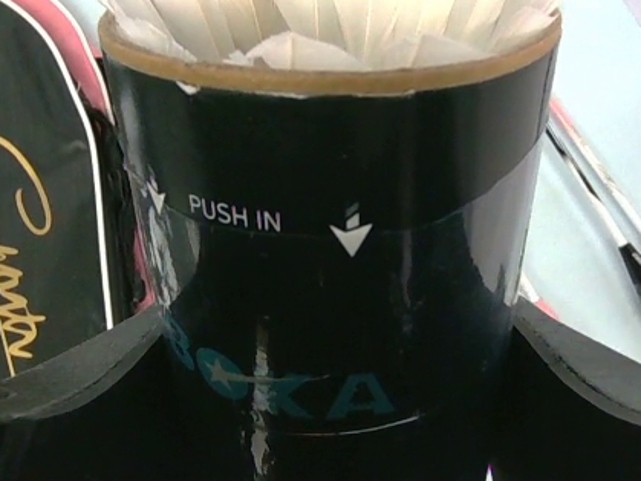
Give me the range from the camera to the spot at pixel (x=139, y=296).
13.2 inches
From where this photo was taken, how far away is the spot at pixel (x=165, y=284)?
3.3 inches
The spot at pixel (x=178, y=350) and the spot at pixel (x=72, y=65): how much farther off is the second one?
10.8 inches
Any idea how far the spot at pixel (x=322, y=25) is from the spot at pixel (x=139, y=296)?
10.2 inches
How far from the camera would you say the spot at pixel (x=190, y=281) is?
3.1 inches
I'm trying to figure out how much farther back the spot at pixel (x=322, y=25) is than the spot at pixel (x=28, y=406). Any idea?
1.5 inches
